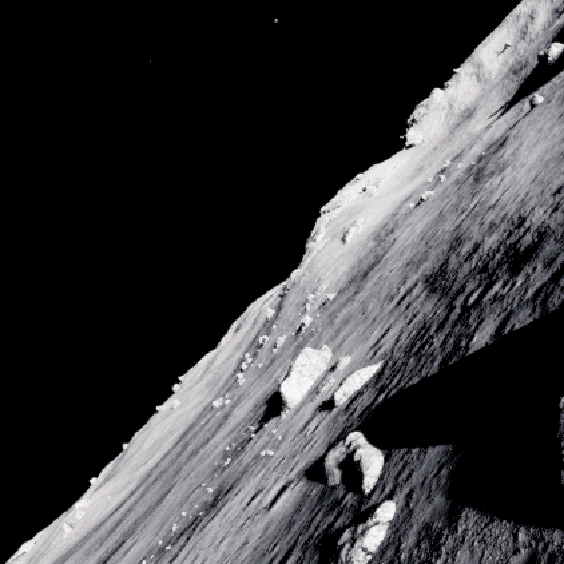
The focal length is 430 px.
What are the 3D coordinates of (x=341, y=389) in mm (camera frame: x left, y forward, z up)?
(-3070, 21146, -5584)

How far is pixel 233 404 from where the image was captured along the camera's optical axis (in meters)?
64.6

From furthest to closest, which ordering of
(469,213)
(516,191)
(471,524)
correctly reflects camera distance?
(469,213)
(516,191)
(471,524)

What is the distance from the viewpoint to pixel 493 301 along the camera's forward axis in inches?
585

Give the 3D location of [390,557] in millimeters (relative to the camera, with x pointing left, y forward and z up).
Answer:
(-2174, 7785, -5524)

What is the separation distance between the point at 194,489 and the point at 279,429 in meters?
12.3

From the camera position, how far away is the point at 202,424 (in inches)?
3006

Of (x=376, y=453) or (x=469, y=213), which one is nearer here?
(x=376, y=453)

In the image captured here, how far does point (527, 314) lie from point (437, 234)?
28906mm

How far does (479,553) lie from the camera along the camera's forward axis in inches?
239

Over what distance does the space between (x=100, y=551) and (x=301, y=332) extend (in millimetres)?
39910

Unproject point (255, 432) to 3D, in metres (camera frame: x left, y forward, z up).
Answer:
(2.05, 33.37, -12.25)

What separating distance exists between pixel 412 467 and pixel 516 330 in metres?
4.76

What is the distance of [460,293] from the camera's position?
19.4 m

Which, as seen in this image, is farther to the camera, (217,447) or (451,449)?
(217,447)

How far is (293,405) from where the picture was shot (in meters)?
29.5

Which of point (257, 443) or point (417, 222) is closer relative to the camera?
point (257, 443)

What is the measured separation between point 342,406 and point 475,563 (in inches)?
573

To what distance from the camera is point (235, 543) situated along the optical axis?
16.9m

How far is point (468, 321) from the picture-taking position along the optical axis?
15.4m

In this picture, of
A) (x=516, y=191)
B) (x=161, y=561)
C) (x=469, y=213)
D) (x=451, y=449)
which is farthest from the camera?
(x=469, y=213)

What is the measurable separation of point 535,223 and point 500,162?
28195 mm

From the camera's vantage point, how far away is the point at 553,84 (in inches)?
2536
